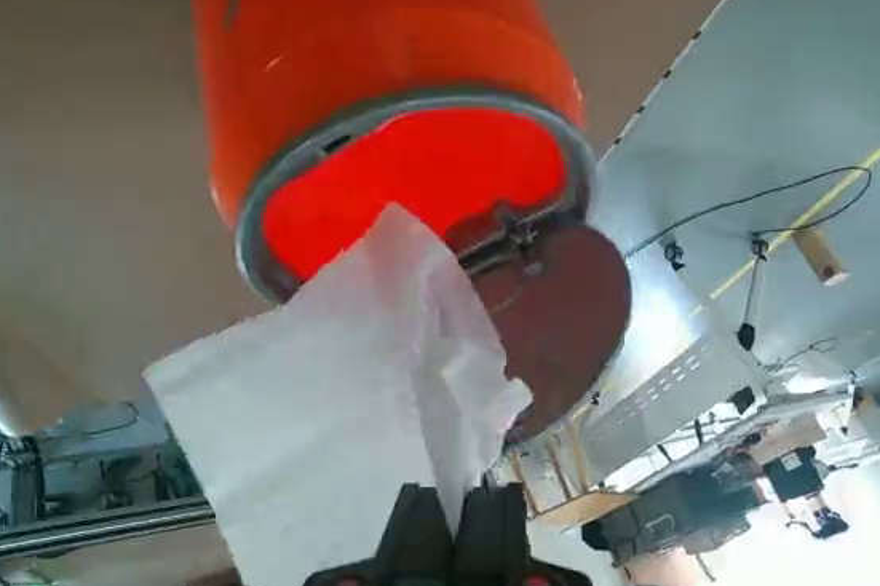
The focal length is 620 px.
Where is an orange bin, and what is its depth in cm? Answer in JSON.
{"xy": [380, 67], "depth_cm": 21.7}
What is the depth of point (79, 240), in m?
0.485
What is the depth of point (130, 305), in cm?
56.9
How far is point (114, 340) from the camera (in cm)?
60.4
